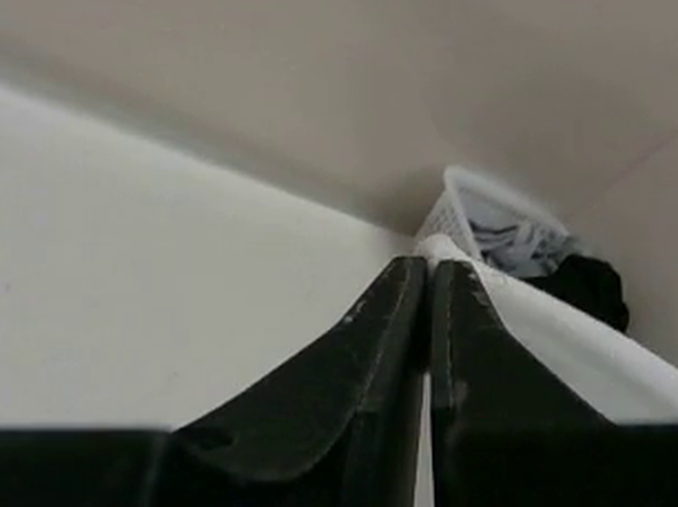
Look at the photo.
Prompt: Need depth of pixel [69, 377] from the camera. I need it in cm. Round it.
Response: The camera is 64 cm from pixel [69, 377].

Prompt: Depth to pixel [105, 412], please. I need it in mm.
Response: Roughly 638 mm.

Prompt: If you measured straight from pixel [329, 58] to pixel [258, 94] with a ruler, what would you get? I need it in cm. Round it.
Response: I get 8 cm.

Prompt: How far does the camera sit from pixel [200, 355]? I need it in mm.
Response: 725 mm from the camera.

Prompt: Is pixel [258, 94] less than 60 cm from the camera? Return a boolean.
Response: False

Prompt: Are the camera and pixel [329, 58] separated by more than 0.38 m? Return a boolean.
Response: True

